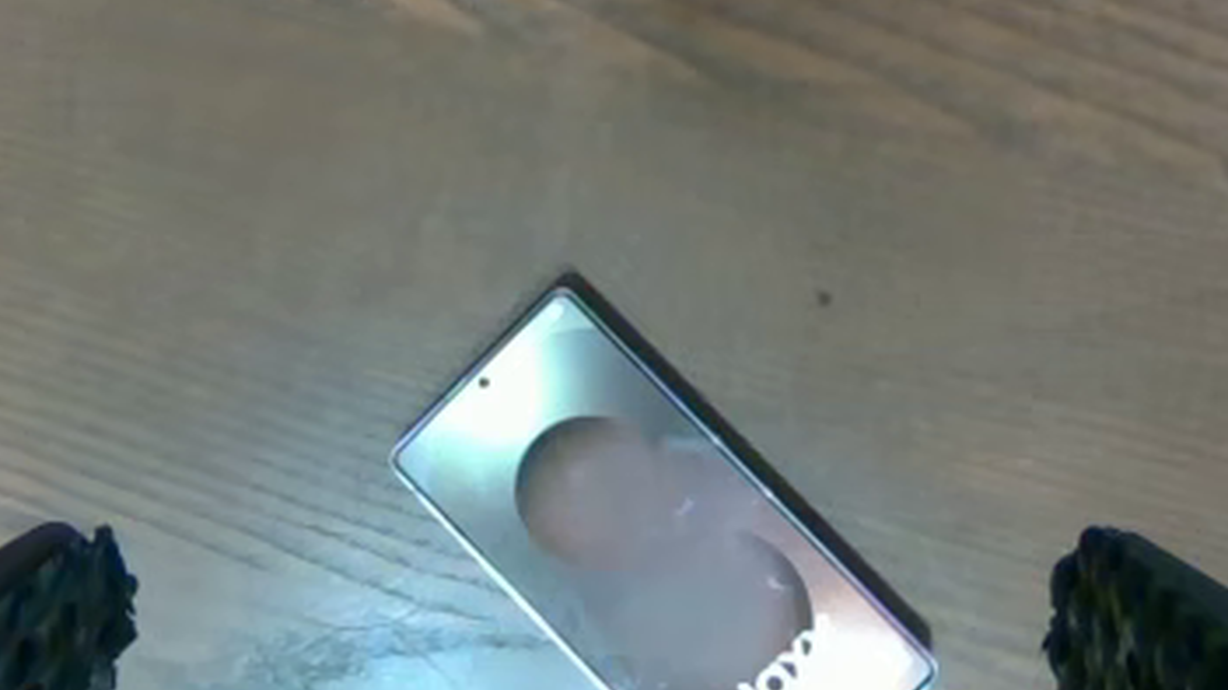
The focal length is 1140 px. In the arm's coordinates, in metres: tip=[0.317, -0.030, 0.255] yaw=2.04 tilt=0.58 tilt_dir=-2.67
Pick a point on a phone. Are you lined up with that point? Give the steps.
Phone: at (572, 460)
Spot straight below the gripper: (591, 410)
Gap right in the image ~ -0.005 m
Gap up in the image ~ -0.015 m
Image right, in the arm's axes = (cos(yaw), sin(yaw)) = (cos(2.04), sin(2.04)) = (-0.452, 0.892)
Image up, in the arm's axes = (-sin(yaw), cos(yaw)) = (-0.892, -0.452)
Move = gap right * image right + gap up * image up = -0.005 * (-0.452, 0.892) + (-0.015) * (-0.892, -0.452) = (0.016, 0.002) m
New position = tip + move = (0.317, -0.030) + (0.016, 0.002) = (0.333, -0.028) m
Length of the move = sqrt(0.016**2 + 0.002**2) = 0.016 m
Lined up (within 0.02 m)? 0.016 < 0.02, so yes
